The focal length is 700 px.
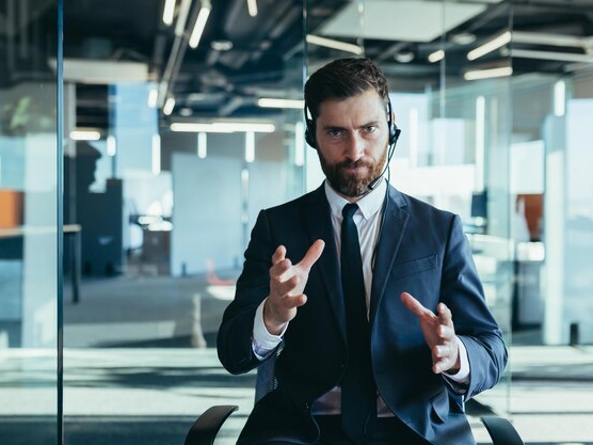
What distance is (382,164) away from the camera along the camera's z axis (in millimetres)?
1463

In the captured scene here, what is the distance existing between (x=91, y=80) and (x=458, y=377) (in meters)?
5.70

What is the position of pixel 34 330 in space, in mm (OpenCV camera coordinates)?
(-1468, 604, 3933)

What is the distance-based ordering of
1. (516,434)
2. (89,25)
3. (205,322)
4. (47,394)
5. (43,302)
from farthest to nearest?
(89,25) > (205,322) > (43,302) > (47,394) > (516,434)

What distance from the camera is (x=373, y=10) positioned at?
664 cm

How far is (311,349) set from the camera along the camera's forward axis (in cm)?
143

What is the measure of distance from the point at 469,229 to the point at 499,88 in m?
0.84

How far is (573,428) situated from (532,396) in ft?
2.39

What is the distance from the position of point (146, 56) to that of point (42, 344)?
3846 millimetres

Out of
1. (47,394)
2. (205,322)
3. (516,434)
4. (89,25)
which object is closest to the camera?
(516,434)

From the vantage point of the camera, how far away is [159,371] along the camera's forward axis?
466cm

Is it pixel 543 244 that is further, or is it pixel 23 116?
pixel 543 244

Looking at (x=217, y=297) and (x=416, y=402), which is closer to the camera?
(x=416, y=402)

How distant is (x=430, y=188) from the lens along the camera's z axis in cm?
459

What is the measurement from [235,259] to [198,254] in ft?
1.07

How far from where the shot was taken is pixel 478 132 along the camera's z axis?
430cm

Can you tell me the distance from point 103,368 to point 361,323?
12.1 ft

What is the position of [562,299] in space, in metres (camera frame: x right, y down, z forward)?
(2.45, 0.71, 6.42)

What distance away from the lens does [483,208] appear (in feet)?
13.7

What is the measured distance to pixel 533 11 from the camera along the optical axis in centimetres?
681

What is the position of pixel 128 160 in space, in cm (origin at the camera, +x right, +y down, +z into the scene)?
(-146, -54, 609)

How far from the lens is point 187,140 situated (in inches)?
235

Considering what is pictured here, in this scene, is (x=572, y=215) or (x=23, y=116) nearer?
(x=23, y=116)
